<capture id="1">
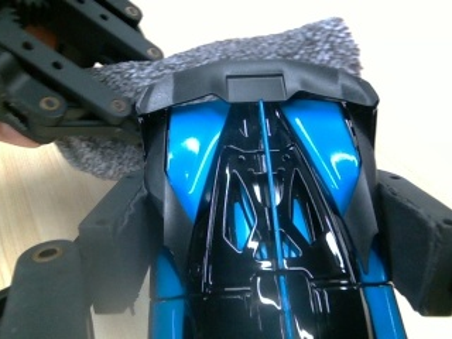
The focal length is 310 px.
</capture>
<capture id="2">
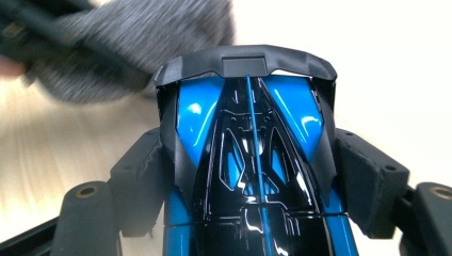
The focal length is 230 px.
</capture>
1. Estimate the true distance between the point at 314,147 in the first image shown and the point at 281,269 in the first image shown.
3.0 cm or so.
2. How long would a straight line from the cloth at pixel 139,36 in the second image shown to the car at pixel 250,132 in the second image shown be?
Close to 9.8 cm.
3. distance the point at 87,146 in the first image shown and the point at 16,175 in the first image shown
It's about 14.4 cm.
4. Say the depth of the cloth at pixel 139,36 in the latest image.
About 13.3 cm.
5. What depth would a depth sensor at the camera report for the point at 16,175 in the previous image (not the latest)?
Its depth is about 23.4 cm.
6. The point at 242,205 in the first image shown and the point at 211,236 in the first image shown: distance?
Roughly 1.0 cm in a straight line.
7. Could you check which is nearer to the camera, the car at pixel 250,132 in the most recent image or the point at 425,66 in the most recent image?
I'd say the car at pixel 250,132 in the most recent image.
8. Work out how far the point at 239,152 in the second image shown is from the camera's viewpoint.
I'd estimate 7.5 cm.
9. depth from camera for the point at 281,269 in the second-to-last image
I'd estimate 7.0 cm.
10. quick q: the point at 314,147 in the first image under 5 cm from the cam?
No
